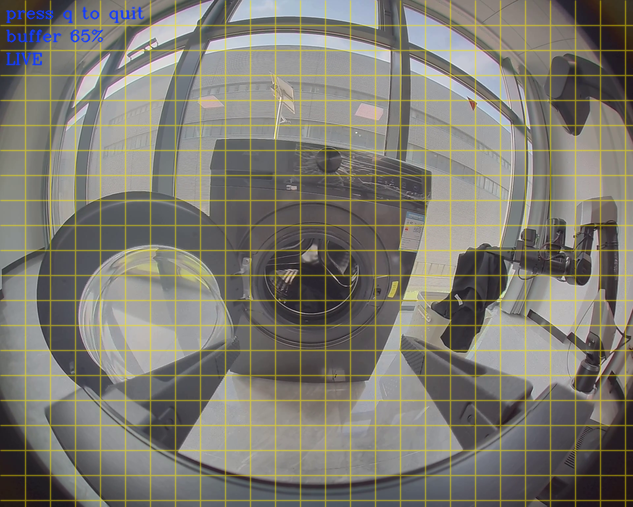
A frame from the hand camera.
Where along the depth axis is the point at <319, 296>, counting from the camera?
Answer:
64.6 cm
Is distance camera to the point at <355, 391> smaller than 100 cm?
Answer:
yes
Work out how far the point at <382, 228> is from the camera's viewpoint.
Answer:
43.1 cm
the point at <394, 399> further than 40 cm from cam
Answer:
yes
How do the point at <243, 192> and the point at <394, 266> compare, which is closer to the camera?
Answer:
the point at <243, 192>
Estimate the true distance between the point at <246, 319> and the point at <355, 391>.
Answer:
54.2 cm
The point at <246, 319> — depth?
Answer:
49.4 cm
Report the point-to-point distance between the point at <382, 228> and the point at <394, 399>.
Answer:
70.6 cm
